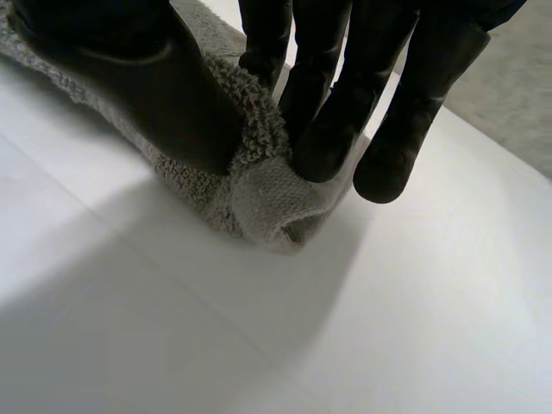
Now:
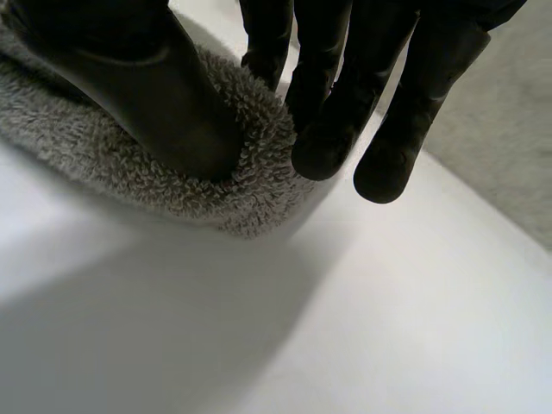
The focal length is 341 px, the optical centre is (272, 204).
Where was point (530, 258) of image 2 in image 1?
[464, 142]
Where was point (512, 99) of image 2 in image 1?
out of view
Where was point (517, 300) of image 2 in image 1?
[440, 176]
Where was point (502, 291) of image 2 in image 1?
[424, 168]
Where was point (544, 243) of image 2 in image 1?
[484, 129]
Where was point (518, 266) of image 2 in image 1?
[449, 148]
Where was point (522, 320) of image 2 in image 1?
[440, 192]
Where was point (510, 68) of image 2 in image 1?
out of view
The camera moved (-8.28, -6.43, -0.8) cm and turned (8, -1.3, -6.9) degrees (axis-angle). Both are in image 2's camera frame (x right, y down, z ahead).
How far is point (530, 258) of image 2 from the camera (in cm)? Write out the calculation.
Same point in image 1: (464, 142)
Lens distortion: small
Without the rotation = (464, 142) rotated by (-8, 1.3, 6.9) degrees = (475, 214)
Parallax in x = 475 − 530 = -55 px
Pixels from centre = 475 − 272 = 203 px
Depth = (focal length × move right − pixels from centre × move ahead) / parallax = (341 × (-8.28) − 203 × (-0.8)) / (-55) = (-2823.48 − (-162.4)) / (-55) = -2661.08 / (-55) = 48.4 cm
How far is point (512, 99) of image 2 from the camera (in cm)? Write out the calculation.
Same point in image 1: out of view, so can't triangulate
Estimated depth ≈ 50.7 cm
